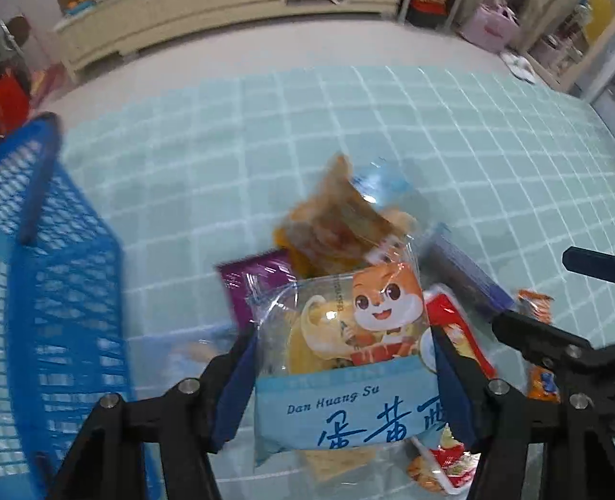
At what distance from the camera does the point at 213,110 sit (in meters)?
0.268

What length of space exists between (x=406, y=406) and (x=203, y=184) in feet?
0.725

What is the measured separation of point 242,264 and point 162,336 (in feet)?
0.266

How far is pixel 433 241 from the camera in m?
0.191

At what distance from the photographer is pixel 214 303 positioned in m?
0.200

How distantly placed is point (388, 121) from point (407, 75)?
3.90 inches

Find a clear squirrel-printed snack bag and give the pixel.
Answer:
(345, 360)

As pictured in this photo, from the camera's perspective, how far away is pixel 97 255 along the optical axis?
15.9 cm

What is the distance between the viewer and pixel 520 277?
0.691 feet

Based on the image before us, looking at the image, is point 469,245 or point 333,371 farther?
point 469,245

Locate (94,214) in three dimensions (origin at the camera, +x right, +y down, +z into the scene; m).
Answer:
(-0.145, -0.023, 0.161)

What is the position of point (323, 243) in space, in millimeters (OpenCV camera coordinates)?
(9, -4, 173)

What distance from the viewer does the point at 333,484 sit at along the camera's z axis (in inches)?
6.04

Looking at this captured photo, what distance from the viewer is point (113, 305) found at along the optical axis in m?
0.171

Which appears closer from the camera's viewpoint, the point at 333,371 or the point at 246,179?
the point at 333,371

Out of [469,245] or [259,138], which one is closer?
[469,245]

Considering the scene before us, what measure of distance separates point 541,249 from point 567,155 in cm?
20.0

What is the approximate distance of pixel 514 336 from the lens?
4.34 inches
